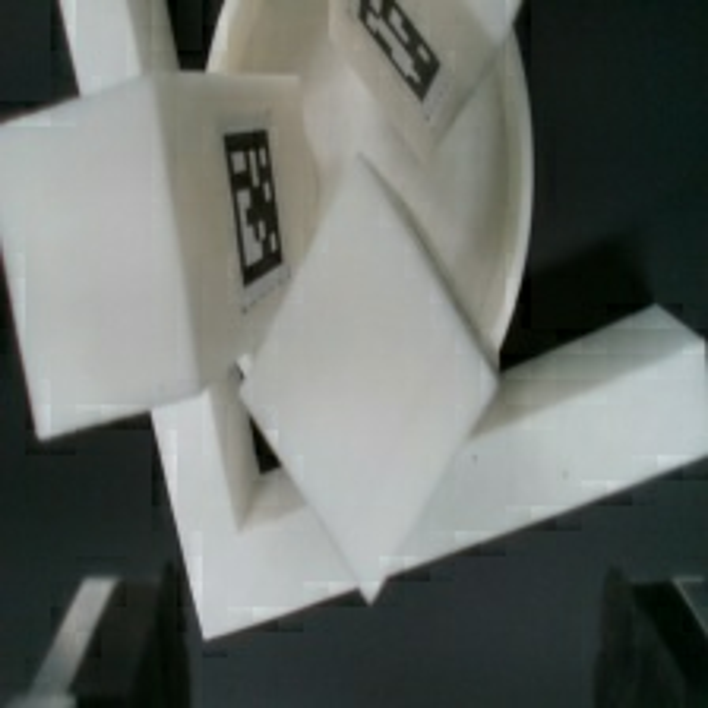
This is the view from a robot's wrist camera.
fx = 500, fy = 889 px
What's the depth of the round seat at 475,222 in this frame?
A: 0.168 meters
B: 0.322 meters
A: 0.168 meters
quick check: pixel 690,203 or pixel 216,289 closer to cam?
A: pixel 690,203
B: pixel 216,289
B: pixel 216,289
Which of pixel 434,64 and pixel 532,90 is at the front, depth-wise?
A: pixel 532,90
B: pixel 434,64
B: pixel 434,64
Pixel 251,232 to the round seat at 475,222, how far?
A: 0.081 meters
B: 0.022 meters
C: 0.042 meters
A: 0.081 meters
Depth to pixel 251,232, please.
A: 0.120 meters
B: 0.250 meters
A: 0.120 meters
